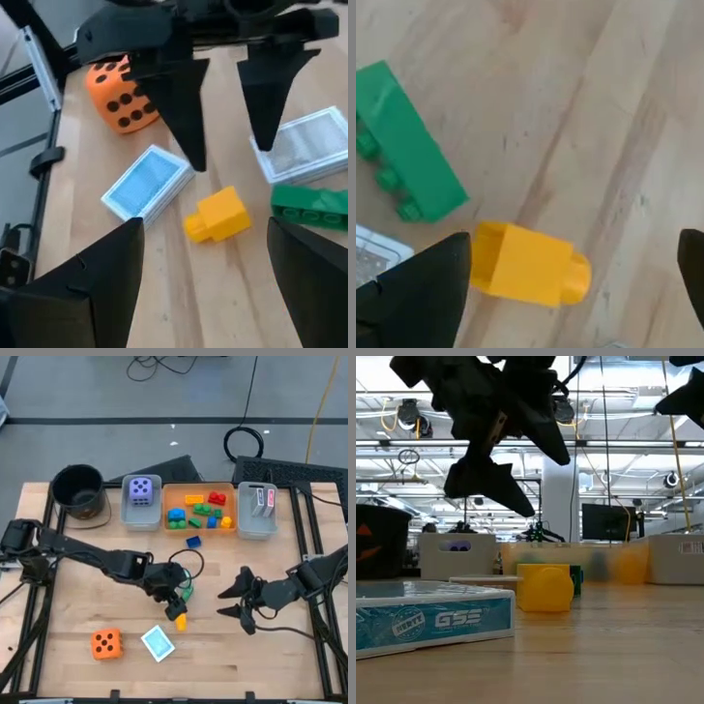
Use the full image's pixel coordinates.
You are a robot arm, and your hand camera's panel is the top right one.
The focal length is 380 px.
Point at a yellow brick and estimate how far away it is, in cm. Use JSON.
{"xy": [527, 265], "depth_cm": 16.9}
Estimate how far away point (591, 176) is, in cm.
22.9
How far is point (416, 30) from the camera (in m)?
0.181
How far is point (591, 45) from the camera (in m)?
0.235
